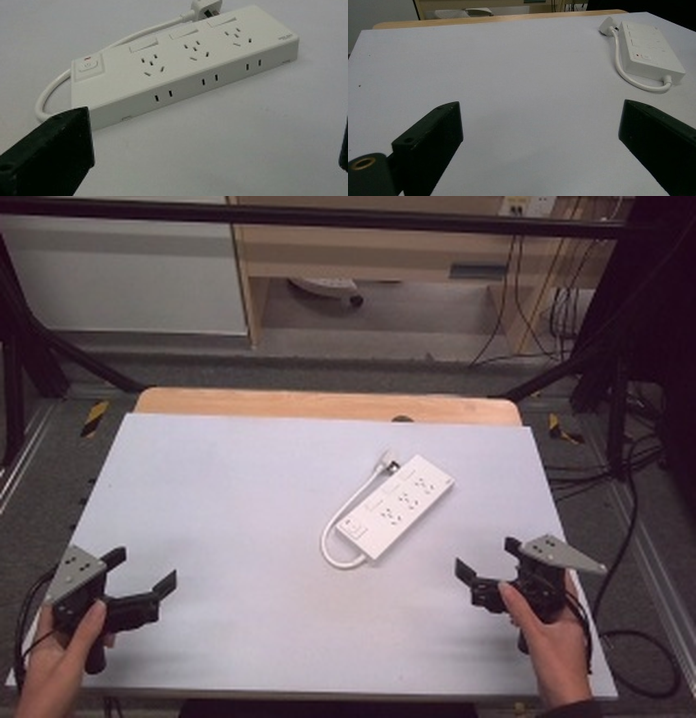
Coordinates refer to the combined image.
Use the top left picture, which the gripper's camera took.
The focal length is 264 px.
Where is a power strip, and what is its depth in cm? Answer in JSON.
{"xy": [190, 62], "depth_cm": 23.8}
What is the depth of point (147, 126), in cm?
22.2
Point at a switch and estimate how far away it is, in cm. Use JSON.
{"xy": [86, 65], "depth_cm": 25.7}
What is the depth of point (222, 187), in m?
0.173
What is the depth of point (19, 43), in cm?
37.3
